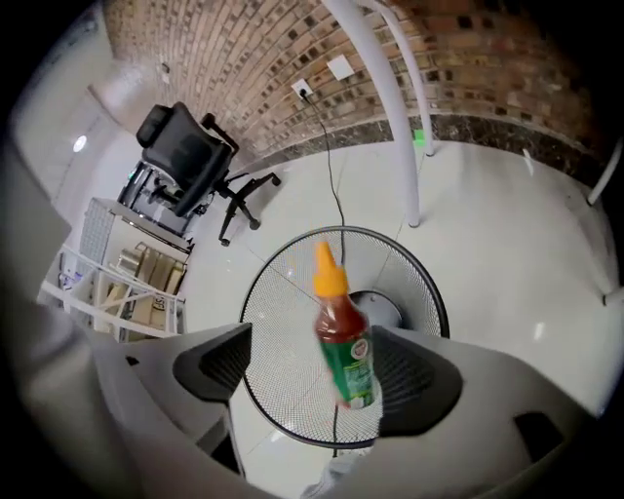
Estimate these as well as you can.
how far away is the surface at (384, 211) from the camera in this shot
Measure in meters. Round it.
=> 0.45 meters
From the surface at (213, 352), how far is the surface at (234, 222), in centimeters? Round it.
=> 138 centimeters
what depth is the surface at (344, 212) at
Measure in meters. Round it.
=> 0.55 meters
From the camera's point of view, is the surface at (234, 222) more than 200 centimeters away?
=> No
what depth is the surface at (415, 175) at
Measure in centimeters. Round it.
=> 23 centimeters
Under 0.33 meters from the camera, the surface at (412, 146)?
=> Yes
